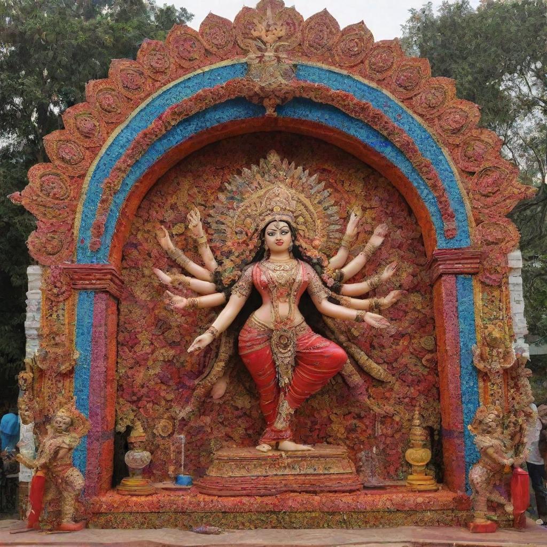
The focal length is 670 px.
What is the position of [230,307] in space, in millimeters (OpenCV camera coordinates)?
(-420, 331, 6566)

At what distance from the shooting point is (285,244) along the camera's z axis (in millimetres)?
6668

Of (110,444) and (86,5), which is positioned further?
(86,5)

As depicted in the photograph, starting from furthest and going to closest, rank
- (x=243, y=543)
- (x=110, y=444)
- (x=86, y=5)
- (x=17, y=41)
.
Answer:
(x=86, y=5), (x=17, y=41), (x=110, y=444), (x=243, y=543)

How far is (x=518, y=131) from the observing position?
432 inches

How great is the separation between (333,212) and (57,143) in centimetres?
292

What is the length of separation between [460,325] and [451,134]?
1.92 metres

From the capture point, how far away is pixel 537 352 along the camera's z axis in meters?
11.9

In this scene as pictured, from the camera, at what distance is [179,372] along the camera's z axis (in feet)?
23.1

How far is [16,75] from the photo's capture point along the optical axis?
31.6ft

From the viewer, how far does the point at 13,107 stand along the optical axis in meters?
9.84

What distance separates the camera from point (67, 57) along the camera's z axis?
9562mm

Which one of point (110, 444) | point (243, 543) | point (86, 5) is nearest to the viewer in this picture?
point (243, 543)

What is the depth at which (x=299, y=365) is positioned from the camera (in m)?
6.59

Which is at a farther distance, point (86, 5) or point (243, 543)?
point (86, 5)

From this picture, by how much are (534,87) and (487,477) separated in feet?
22.6

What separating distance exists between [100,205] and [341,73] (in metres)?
2.79

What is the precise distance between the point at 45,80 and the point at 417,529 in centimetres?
789

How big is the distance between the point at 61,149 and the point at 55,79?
372cm

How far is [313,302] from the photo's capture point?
689 cm

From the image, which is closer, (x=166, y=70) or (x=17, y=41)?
(x=166, y=70)

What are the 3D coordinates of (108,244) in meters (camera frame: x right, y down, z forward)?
(-1.61, -0.28, 6.55)

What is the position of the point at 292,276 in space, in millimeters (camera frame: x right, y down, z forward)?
(185, 29, 6562)
